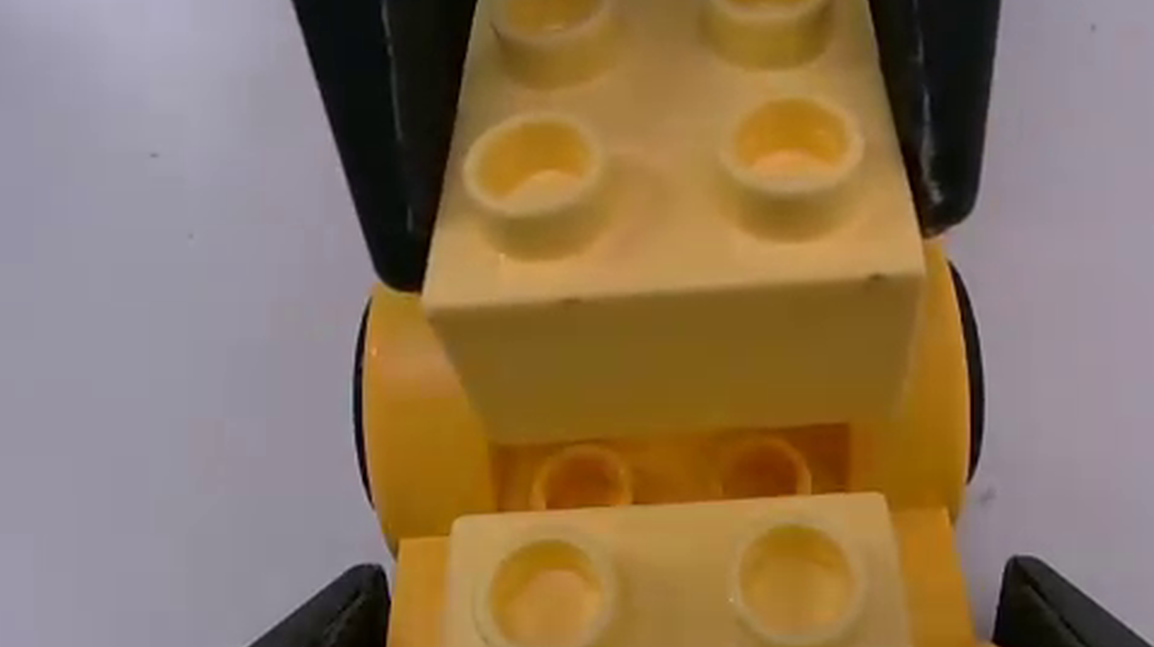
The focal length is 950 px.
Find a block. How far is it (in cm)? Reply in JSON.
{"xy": [677, 240], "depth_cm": 6.3}
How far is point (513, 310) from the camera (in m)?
0.06
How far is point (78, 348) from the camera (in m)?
0.12
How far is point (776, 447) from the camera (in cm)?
8.5
